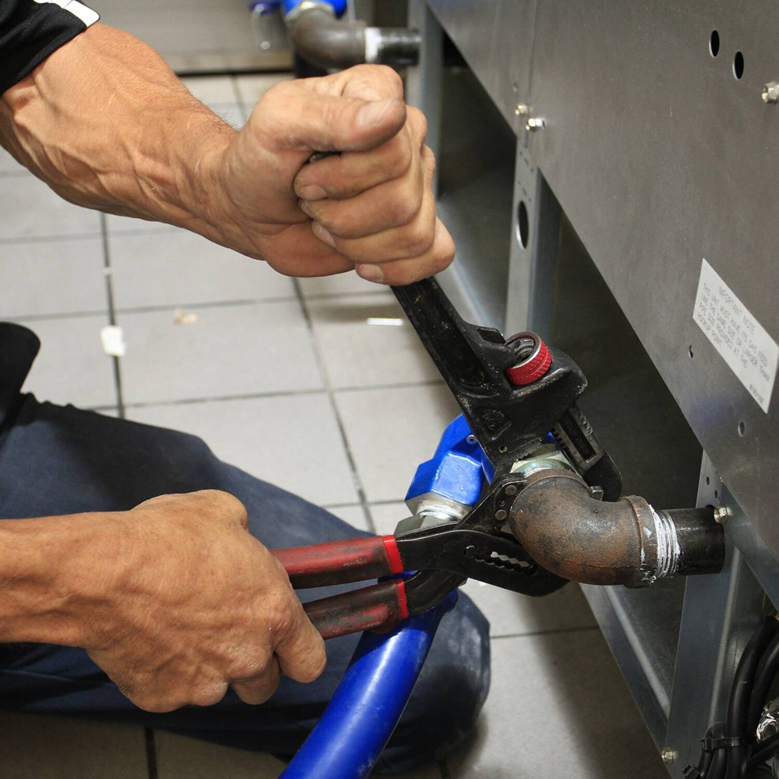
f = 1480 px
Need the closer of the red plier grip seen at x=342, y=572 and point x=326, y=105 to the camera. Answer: Checking the red plier grip seen at x=342, y=572 against point x=326, y=105, the one with less depth is point x=326, y=105.
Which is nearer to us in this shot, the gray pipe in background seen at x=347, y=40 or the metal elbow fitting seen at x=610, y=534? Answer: The gray pipe in background seen at x=347, y=40 and the metal elbow fitting seen at x=610, y=534 differ in depth, and the closer of them is the metal elbow fitting.
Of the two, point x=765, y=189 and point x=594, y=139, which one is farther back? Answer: Of point x=765, y=189 and point x=594, y=139, the one with the larger depth is point x=594, y=139.
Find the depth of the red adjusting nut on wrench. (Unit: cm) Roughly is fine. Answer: In this image, the depth of the red adjusting nut on wrench is roughly 71 cm.
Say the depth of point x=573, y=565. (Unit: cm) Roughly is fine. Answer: From the lens, point x=573, y=565 is about 70 cm away.
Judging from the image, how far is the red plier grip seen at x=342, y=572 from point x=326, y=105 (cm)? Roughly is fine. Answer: The distance from the red plier grip seen at x=342, y=572 to point x=326, y=105 is 25 cm.
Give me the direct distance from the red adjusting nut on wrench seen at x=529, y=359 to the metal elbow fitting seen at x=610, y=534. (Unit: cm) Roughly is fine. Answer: The vector from the red adjusting nut on wrench seen at x=529, y=359 to the metal elbow fitting seen at x=610, y=534 has a length of 9 cm.
